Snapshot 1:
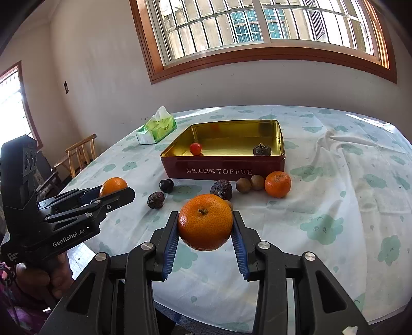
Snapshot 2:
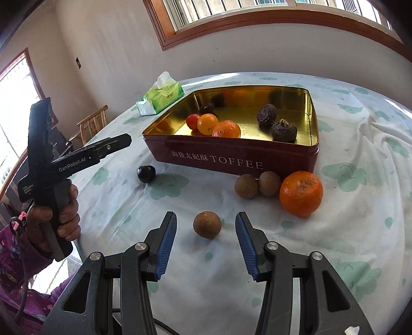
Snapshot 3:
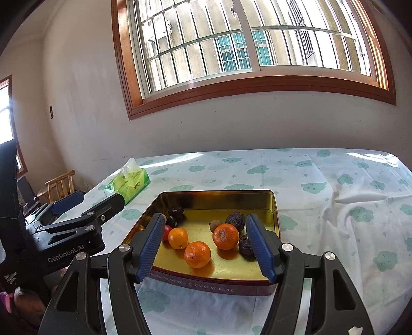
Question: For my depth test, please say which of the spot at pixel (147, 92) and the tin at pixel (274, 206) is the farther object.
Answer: The spot at pixel (147, 92).

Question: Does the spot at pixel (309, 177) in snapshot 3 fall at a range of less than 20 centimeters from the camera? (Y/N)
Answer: N.

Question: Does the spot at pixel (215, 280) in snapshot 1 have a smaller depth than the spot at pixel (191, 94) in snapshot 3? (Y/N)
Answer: Y.

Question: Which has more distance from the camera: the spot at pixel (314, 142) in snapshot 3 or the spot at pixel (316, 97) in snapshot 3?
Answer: The spot at pixel (314, 142) in snapshot 3.

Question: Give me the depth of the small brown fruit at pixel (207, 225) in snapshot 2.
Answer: 13 centimeters.

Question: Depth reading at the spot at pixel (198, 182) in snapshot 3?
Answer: 45 centimeters.

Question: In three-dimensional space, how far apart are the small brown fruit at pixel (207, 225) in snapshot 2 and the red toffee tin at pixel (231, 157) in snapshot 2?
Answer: 8 centimeters.

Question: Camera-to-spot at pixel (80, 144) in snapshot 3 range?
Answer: 128 centimeters.

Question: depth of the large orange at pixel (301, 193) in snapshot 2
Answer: 11 centimeters.

